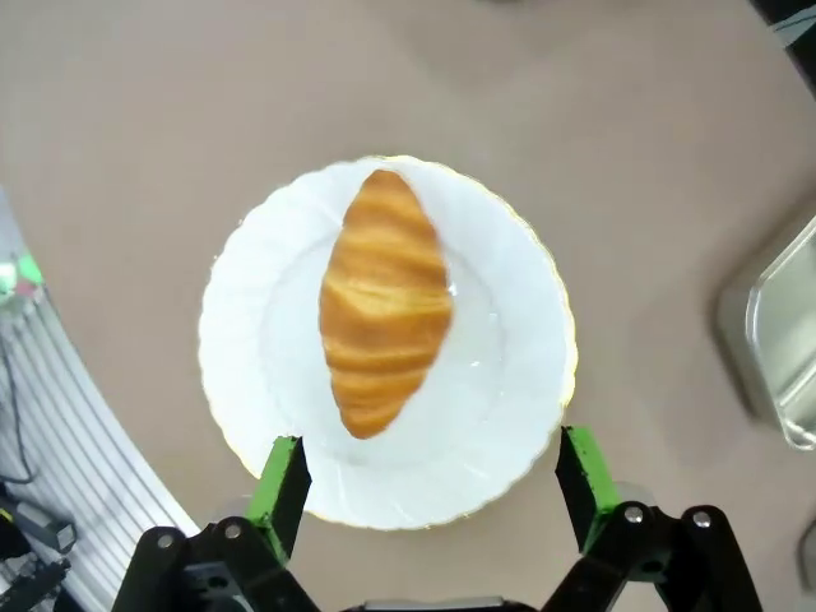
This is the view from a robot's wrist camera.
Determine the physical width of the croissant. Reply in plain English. Something like 65 millimeters.
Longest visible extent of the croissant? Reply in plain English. I'd put the croissant at 120 millimeters.
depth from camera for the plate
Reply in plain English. That's 263 millimeters.
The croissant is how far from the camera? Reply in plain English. Around 216 millimeters.
